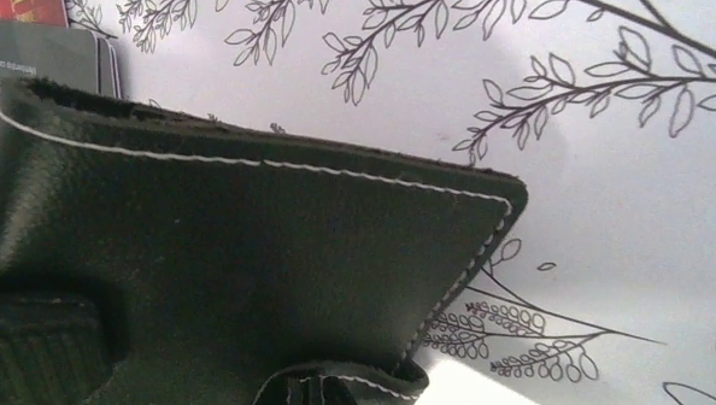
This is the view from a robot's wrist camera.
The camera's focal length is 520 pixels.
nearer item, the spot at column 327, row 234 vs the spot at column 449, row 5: spot at column 327, row 234
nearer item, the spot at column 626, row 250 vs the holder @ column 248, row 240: holder @ column 248, row 240
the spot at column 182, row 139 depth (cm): 6
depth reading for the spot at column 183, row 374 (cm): 8
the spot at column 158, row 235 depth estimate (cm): 6
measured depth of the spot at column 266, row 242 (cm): 7
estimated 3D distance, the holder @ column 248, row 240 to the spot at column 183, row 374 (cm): 3
